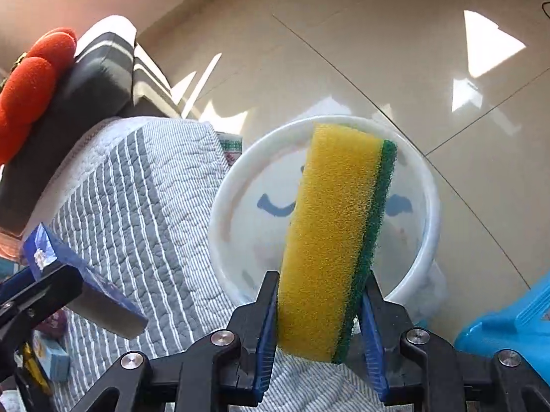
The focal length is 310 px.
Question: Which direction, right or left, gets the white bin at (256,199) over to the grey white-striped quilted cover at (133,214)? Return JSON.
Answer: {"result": "left"}

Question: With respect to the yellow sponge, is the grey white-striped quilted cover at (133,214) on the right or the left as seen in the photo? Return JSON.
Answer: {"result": "left"}

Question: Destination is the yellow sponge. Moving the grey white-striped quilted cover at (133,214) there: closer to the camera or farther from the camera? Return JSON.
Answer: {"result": "closer"}

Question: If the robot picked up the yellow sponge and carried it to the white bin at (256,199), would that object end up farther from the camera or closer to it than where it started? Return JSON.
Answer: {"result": "farther"}

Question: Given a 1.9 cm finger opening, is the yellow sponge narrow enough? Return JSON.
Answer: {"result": false}

